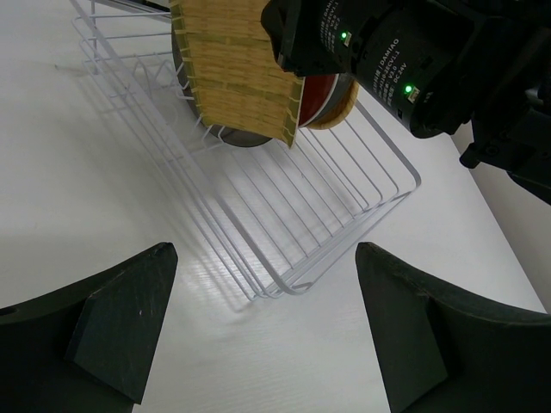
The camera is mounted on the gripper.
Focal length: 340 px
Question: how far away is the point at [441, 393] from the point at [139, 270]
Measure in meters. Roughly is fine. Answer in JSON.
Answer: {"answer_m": 0.09}

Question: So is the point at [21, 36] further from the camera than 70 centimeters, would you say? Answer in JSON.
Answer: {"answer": false}

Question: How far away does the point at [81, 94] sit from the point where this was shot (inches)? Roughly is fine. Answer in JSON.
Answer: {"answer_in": 16}

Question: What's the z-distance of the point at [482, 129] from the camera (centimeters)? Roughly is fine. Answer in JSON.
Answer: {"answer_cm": 16}

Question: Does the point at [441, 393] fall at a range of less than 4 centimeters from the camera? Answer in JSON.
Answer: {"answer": false}

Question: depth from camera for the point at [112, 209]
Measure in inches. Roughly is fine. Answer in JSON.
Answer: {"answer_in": 14}

